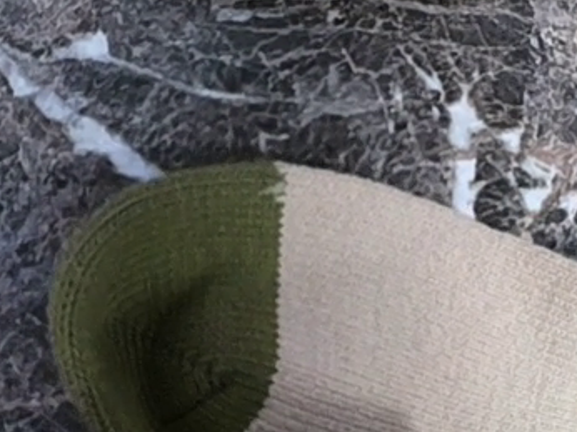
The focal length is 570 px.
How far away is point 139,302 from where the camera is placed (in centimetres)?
9.9

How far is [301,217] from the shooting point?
106mm

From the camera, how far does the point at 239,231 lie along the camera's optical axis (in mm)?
104

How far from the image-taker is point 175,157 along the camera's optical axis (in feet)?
0.354

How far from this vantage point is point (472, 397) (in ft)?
0.345

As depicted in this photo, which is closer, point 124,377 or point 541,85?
point 124,377

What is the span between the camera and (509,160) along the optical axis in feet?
0.381

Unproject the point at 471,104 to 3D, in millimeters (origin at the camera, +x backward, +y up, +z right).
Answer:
(-117, 23, 39)

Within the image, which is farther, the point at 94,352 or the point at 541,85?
the point at 541,85

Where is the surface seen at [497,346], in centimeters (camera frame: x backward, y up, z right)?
(-10.7, -2.6, 4.1)

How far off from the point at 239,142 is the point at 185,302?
3.2 cm

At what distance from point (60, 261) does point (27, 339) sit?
1.7 centimetres

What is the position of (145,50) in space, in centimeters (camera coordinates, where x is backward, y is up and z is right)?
(-11.0, 3.3, -2.9)

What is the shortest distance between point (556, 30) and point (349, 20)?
52 mm

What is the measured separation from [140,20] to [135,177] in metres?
0.033

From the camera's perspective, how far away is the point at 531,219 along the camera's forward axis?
0.378 ft

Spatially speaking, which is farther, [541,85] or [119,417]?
[541,85]

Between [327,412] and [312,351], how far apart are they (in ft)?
0.040

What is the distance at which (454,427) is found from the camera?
4.11 inches

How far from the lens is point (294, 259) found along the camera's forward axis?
10.5 cm
